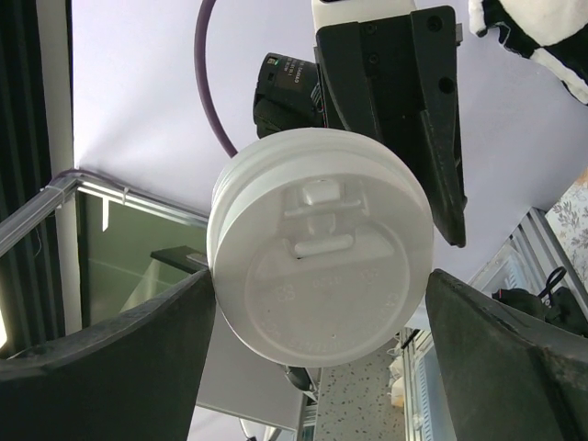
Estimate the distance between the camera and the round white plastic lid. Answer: 12.9 centimeters.
